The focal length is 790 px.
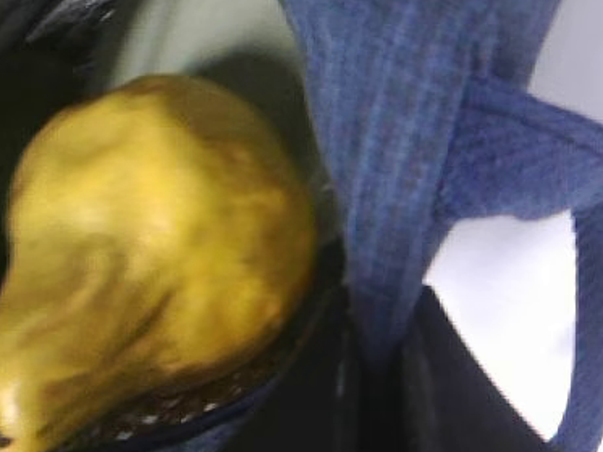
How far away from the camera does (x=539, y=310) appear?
10.48 inches

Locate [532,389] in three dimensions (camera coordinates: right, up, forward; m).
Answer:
(0.079, -0.056, 0.269)

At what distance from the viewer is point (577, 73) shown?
254mm

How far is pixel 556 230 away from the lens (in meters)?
0.260

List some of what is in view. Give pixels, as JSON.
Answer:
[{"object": "pear", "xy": [143, 244]}]

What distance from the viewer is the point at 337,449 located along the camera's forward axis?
78 mm

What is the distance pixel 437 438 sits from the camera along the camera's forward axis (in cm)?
7.8

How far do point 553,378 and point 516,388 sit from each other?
0.044 ft

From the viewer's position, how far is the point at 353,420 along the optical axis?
0.278ft

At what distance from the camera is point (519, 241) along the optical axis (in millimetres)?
266

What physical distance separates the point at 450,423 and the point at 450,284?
199 mm

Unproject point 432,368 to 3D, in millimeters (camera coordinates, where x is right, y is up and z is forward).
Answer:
(15, -16, 91)

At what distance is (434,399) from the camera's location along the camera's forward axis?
0.085 m
